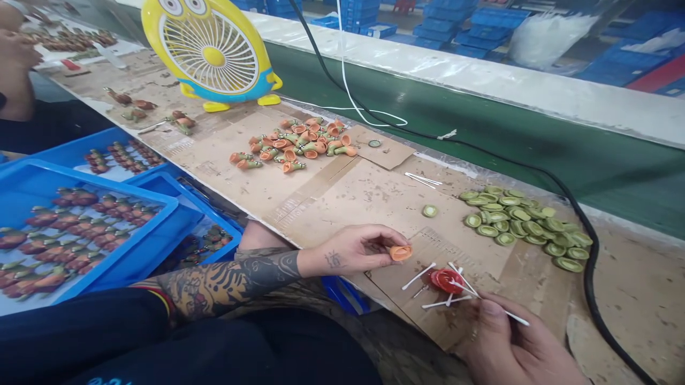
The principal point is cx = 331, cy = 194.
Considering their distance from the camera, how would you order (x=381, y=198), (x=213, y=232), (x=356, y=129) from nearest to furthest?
(x=381, y=198)
(x=356, y=129)
(x=213, y=232)

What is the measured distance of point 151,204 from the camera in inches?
18.79

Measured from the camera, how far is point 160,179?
1.776 ft

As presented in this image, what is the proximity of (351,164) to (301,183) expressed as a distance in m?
0.13

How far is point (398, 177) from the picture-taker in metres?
0.38

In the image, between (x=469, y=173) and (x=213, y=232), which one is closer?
(x=469, y=173)

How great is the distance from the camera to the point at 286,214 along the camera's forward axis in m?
0.34

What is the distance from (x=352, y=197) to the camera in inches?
13.96

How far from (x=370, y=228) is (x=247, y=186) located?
0.29 metres

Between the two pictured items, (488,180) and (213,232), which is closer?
(488,180)

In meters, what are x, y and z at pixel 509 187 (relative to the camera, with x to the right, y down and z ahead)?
(0.396, -0.020, 0.372)

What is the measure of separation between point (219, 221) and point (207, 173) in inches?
6.77

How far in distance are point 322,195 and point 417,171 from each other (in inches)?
9.33

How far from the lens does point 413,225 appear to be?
12.60 inches

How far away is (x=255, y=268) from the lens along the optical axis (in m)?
0.24

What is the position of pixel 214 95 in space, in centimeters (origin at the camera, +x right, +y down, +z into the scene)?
(-32.1, -35.6, 45.7)

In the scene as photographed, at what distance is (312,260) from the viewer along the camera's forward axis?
229mm

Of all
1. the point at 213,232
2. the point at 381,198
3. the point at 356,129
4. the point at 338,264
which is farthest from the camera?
the point at 213,232

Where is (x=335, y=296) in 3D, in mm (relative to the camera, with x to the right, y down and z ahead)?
(9, 398, 491)

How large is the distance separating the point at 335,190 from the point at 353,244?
0.578ft

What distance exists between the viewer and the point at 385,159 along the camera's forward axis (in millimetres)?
400

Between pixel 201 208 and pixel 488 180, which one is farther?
pixel 201 208

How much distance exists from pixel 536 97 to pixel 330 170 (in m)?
0.80
